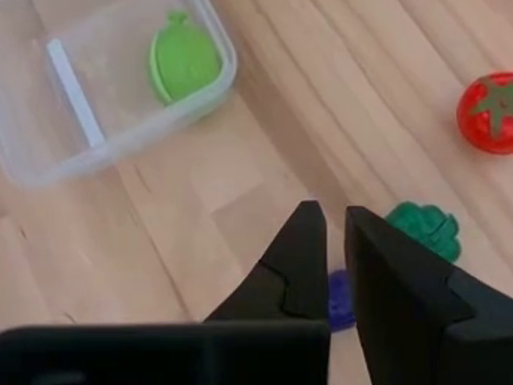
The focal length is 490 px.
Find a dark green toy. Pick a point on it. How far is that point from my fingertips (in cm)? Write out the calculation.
Where the fingertips would meet: pixel (327, 227), depth ≈ 10.9 cm
Dark green toy: pixel (424, 221), depth ≈ 29.0 cm
Ahead = object depth - fingertip depth = 29.0 - 10.9 = 18.1 cm
Right of the fingertips ≈ 7.6 cm
Down from the fingertips ≈ 2.8 cm
Straight-line distance = √(ahead² + right² + down²) = √(18.1² + 7.6² + 2.8²) = 19.8 cm
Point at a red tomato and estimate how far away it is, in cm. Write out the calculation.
Pixel: (503, 111)
Edge pixels: (501, 72), (501, 152)
Size in pixels = 152 - 72 = 80 px
Actual size ≈ 5.2 cm
Depth = focal length × actual size / size in pixels = 490 × 5.2 / 80 = 31.9 cm
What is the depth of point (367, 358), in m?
0.08
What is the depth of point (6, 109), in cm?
32.9
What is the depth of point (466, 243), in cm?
32.9
